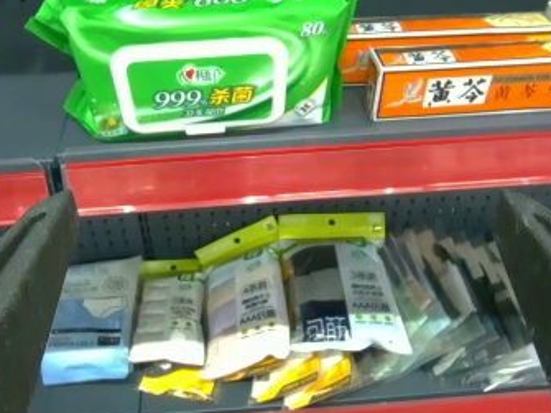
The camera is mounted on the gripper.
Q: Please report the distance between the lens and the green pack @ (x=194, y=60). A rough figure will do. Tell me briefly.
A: The distance between the lens and the green pack @ (x=194, y=60) is 35 centimetres.
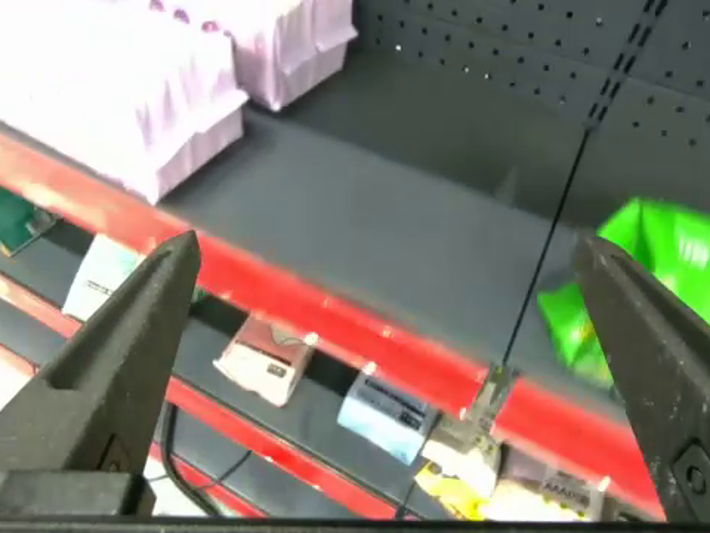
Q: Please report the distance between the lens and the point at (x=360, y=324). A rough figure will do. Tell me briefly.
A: The distance between the lens and the point at (x=360, y=324) is 32 centimetres.
